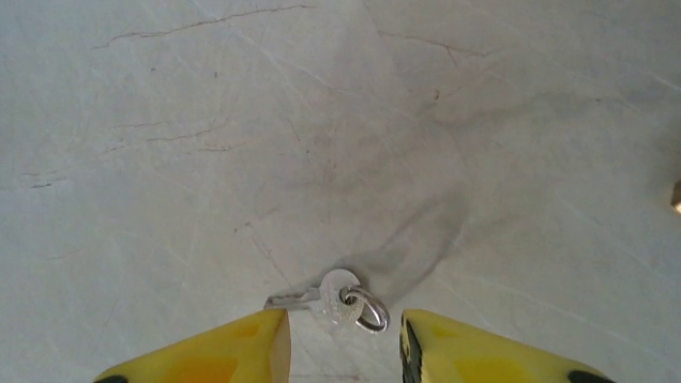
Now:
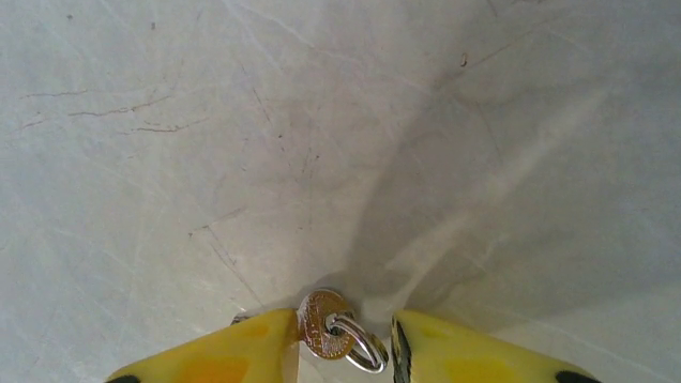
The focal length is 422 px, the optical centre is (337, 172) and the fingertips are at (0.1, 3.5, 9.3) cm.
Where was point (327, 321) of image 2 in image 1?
[342, 293]
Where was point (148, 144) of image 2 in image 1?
[206, 161]
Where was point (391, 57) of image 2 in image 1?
[386, 94]
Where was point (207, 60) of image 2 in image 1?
[254, 98]
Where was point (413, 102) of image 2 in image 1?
[402, 124]
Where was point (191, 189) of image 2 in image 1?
[237, 195]
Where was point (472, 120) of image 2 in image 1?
[444, 136]
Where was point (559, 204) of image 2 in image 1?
[508, 194]
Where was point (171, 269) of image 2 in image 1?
[218, 259]
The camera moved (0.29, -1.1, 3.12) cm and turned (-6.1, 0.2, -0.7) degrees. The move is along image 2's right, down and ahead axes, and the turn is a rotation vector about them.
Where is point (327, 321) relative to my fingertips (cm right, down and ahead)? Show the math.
Match in image 1: (342, 293)
Lens distortion: small
With the camera's turn undone = (342, 293) rotated by (6.1, -0.2, 0.7) degrees = (339, 246)
Shift in y = 246 − 321 = -75 px
Pixels from centre = 246 − 172 = 74 px
Depth = (focal length × move down − pixels from centre × move ahead) / shift = (422 × (-1.1) − 74 × 3.12) / (-75) = (-464.2 − 230.88) / (-75) = -695.08 / (-75) = 9.3 cm
Right of the camera = (x − centre x) × depth / focal length = (327 − 337) × 9.3 / 422 = -0.2 cm
Down from the camera = (y − centre y) × depth / focal length = (321 − 172) × 9.3 / 422 = 3.3 cm
From the fingertips = (right, down, depth) − fingertips = (-0.2, 3.3, 9.3) − (0.1, 3.5, 9.3) = (-0.3, -0.2, 0.0) cm
Would closing now pinch that exact spot? yes
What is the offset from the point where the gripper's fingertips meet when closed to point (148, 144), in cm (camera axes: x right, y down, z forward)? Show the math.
Match in image 1: (206, 161)
Lens distortion: small
With the camera's turn undone = (206, 161) rotated by (6.1, -0.2, 0.7) degrees = (204, 114)
Shift in x = 204 − 148 = 56 px
Pixels from centre = 204 − 337 = -133 px
Depth = (focal length × move right − pixels from centre × move ahead) / shift = (422 × 0.29 − (-133) × 3.12) / 56 = (122.38 − (-414.96)) / 56 = 537.34 / 56 = 9.6 cm
Right of the camera = (x − centre x) × depth / focal length = (148 − 337) × 9.6 / 422 = -4.3 cm
Down from the camera = (y − centre y) × depth / focal length = (144 − 172) × 9.6 / 422 = -0.6 cm
From the fingertips = (right, down, depth) − fingertips = (-4.3, -0.6, 9.6) − (0.1, 3.5, 9.3) = (-4.4, -4.1, 0.3) cm
Would closing now pinch that exact spot? no
